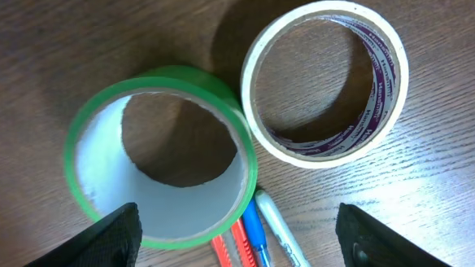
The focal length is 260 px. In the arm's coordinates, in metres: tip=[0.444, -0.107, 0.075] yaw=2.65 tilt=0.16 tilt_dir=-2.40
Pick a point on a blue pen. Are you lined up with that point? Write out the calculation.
Blue pen: pixel (251, 218)
Where the gripper would land: (237, 171)
Gap right in the image ≈ 0.012 m
Gap up in the image ≈ -0.057 m
Image right, in the arm's axes = (cos(yaw), sin(yaw)) = (cos(2.65), sin(2.65)) = (-0.882, 0.472)
Image up, in the arm's axes = (-sin(yaw), cos(yaw)) = (-0.472, -0.882)
Move = gap right × image right + gap up × image up = 0.012 × (-0.882, 0.472) + (-0.057) × (-0.472, -0.882) = (0.016, 0.056) m
New position = tip + move = (0.444, -0.107) + (0.016, 0.056) = (0.460, -0.051) m
Distance to move = √(0.016² + 0.056²) = 0.058 m
Lined up (within 0.02 m)? 0.058 ≥ 0.02, so no
